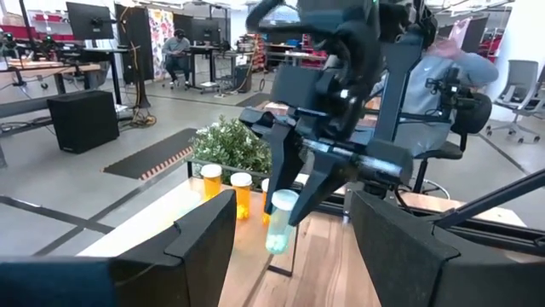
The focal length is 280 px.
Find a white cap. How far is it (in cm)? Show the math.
Location: (284, 196)
Endpoints: (273, 193), (295, 204)
Apparent size = sqrt((295 - 273)^2 + (204 - 193)^2) = 25 px
True size: about 2.2 cm
Depth = focal length * true size / apparent size = 280 * 2.2 / 25 = 24.6 cm
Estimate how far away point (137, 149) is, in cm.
315.1
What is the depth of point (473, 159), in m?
3.26
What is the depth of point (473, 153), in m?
3.44
